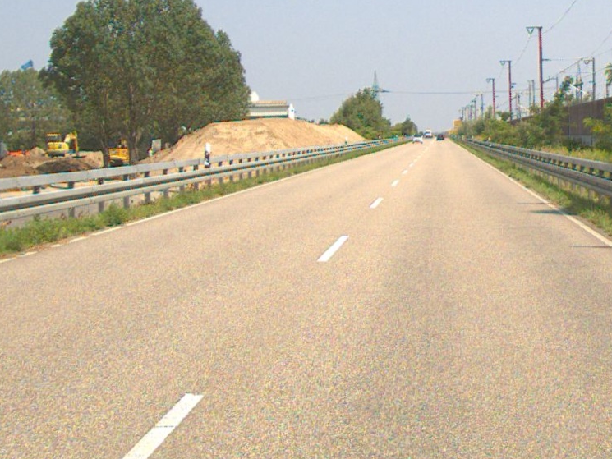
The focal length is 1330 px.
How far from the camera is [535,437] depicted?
264 inches

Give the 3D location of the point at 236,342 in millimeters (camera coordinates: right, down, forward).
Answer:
(-500, 780, 9892)

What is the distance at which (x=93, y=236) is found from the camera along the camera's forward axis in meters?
20.0

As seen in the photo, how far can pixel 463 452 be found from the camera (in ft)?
21.0

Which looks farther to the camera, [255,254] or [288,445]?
[255,254]

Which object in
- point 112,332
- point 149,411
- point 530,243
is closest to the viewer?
point 149,411

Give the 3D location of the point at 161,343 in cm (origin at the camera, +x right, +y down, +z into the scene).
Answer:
(-102, 77, 983)

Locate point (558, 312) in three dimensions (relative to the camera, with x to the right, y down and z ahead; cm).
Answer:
(215, 68, 1124)

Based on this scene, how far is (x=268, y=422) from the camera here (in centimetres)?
715

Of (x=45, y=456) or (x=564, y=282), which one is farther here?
(x=564, y=282)

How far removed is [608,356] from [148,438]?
3562mm

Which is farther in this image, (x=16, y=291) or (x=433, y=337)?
(x=16, y=291)

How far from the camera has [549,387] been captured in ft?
26.2

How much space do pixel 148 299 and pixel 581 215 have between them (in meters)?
13.1

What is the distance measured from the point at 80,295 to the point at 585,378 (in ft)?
19.9

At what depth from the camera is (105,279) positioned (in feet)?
46.6

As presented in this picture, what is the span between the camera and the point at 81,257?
16.8 m

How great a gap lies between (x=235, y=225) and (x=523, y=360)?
13.2m

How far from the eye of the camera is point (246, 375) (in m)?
8.51

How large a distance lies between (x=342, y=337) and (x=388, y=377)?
1705 mm

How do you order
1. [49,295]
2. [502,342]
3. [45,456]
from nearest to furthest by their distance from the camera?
1. [45,456]
2. [502,342]
3. [49,295]

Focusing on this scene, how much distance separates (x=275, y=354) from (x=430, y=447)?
2.89 metres

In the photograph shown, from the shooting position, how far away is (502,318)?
1092 cm
